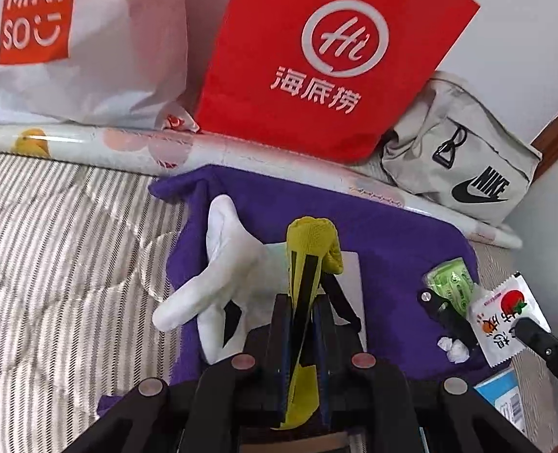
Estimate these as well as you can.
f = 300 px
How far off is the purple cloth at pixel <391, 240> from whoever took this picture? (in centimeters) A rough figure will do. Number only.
32
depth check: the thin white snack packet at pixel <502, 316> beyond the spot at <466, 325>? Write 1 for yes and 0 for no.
0
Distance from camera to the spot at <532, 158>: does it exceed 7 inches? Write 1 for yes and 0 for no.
1
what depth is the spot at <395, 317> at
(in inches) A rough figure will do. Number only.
11
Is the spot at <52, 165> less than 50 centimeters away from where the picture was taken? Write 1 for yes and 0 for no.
1
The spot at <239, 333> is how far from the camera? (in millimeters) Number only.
184
